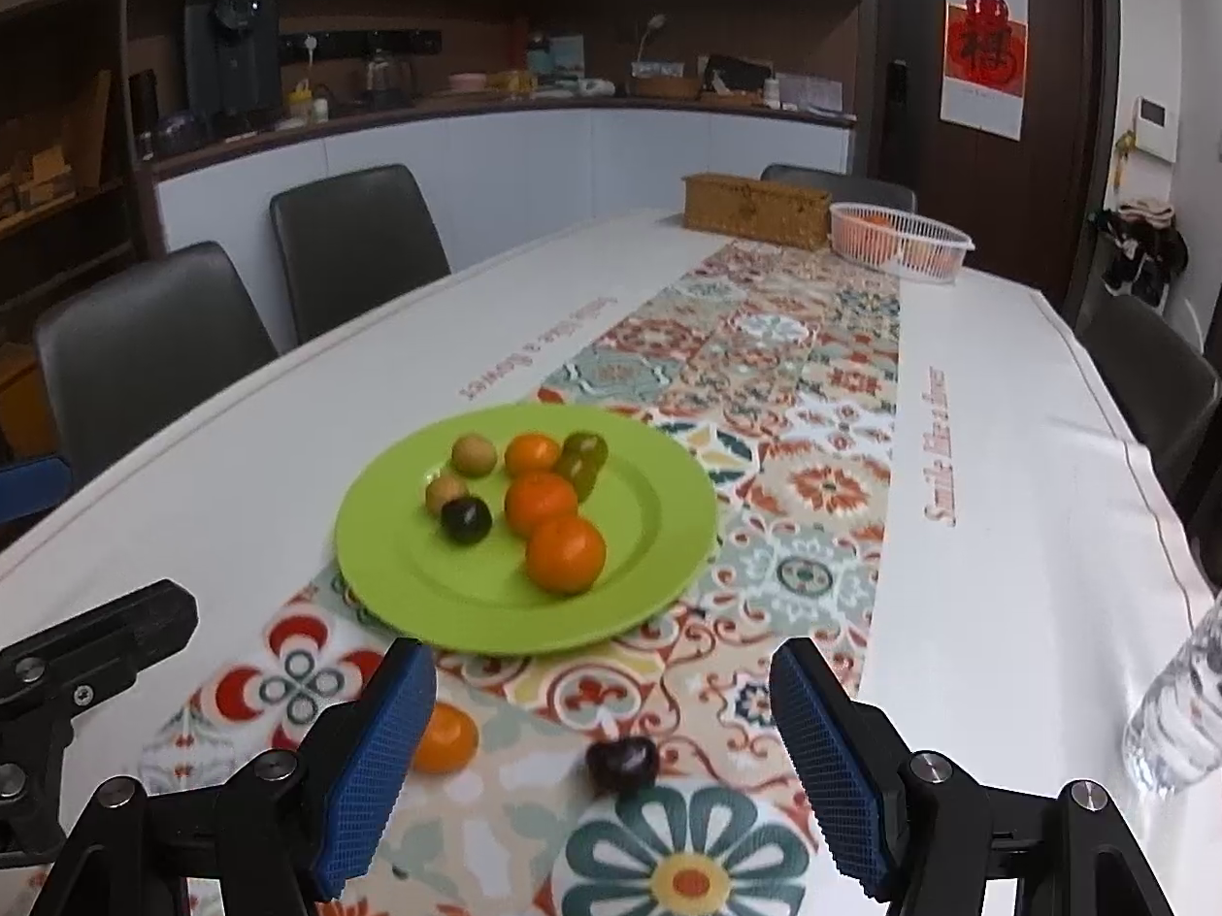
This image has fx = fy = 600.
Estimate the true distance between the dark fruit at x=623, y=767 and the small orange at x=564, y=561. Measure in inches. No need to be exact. Around 4 inches.
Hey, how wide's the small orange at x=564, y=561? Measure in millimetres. Around 38 millimetres.
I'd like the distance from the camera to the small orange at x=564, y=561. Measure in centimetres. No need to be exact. Around 28 centimetres.
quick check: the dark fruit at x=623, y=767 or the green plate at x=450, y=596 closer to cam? The dark fruit.
